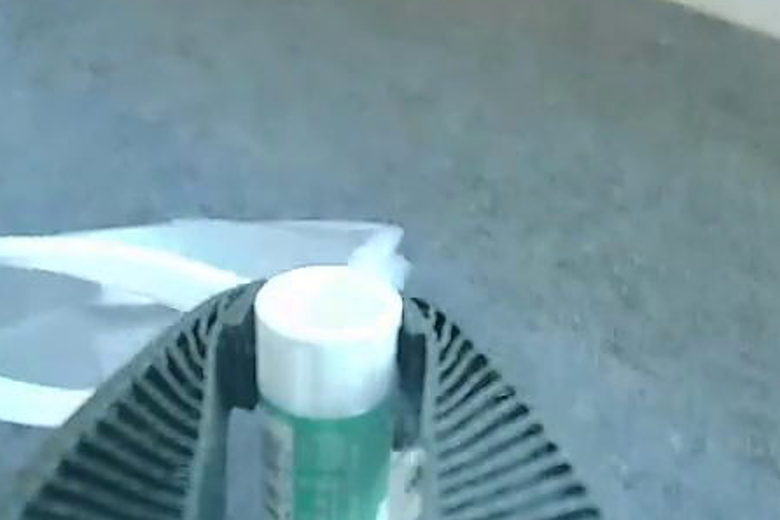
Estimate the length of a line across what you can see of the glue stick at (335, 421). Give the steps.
Real size: about 1.9 cm
Endpoints: (261, 421), (392, 421)
Size in the image = 392 - 261 = 131 px
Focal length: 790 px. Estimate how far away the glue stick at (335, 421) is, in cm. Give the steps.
Depth = focal length * real size / size in the image = 790 * 1.9 / 131 = 11.5 cm
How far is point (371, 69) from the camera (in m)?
0.492
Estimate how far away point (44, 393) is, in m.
0.206
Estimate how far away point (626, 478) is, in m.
0.303
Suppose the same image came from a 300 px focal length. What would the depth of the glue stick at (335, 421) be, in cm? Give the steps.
Depth = focal length * real size / size in the image = 300 * 1.9 / 131 = 4.4 cm
